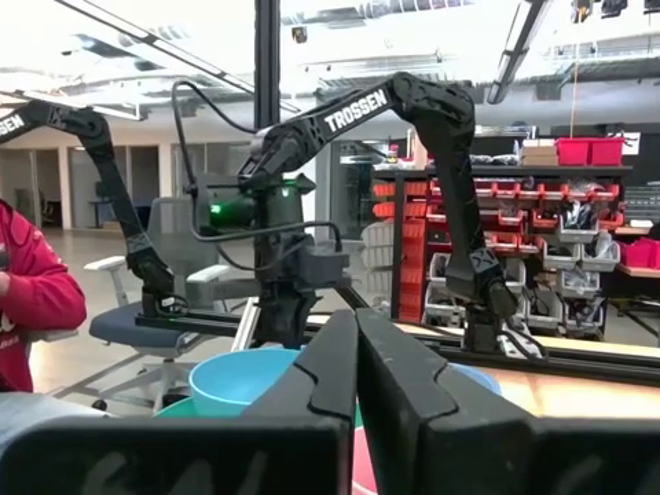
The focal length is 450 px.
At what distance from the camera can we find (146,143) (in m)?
4.681

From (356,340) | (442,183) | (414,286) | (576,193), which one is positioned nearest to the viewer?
(356,340)

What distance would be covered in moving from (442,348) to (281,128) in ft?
1.420

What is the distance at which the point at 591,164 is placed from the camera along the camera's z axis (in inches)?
79.59

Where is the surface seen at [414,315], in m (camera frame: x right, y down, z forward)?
(0.494, 0.402, 2.638)

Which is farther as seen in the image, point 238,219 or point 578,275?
point 578,275

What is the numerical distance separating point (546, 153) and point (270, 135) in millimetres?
1920

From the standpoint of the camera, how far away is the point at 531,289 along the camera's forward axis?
2.260 meters

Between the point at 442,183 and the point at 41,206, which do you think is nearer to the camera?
the point at 442,183

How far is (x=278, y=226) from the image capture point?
519 mm

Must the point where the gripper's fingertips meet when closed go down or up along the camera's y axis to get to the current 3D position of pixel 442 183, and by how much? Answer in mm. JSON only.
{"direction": "up", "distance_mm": 111}

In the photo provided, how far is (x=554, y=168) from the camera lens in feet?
6.644

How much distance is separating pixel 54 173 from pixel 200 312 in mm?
4445

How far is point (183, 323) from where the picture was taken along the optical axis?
824 mm

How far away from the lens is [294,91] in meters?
4.597

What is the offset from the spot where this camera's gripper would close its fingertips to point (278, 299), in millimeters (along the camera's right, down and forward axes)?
(-66, 42, 410)

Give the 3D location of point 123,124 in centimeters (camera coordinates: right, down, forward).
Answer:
(-225.4, -133.8, 469.8)

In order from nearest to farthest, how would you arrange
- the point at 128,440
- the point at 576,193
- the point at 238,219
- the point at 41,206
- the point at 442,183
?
the point at 128,440 < the point at 238,219 < the point at 442,183 < the point at 576,193 < the point at 41,206

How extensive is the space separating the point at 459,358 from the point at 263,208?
398mm

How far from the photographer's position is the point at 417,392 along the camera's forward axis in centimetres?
6.5

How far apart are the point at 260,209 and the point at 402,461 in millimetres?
470

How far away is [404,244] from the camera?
267.3 cm

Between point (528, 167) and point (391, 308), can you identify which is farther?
point (391, 308)

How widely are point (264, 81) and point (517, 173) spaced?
1.693 m

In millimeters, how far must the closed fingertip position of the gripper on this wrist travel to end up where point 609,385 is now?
672

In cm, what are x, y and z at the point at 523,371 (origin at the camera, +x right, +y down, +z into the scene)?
(28.7, 18.6, 67.2)

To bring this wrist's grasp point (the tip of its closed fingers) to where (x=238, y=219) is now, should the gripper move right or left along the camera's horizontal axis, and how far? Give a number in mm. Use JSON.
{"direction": "left", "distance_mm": 112}
